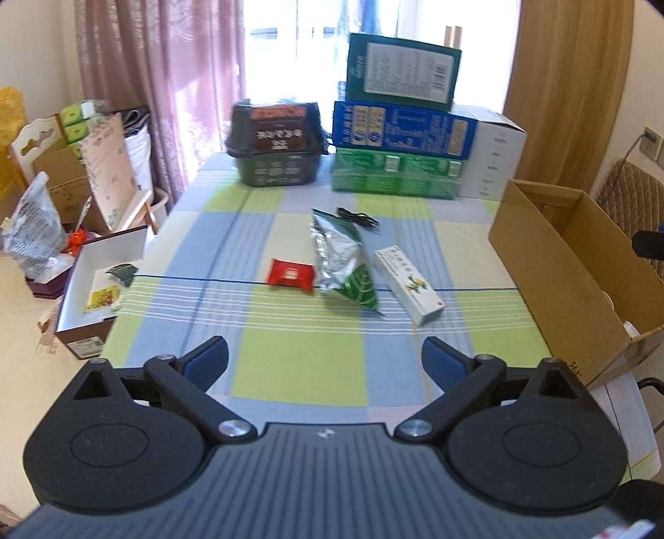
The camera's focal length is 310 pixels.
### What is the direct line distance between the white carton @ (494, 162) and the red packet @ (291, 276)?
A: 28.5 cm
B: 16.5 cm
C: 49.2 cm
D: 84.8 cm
C: 49.2 cm

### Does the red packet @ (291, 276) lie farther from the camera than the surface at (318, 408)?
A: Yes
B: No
A: Yes

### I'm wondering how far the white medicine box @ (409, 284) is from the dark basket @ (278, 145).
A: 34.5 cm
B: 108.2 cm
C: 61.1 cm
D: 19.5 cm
A: 34.5 cm

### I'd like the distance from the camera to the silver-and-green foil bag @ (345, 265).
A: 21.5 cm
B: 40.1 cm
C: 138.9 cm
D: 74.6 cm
B: 40.1 cm

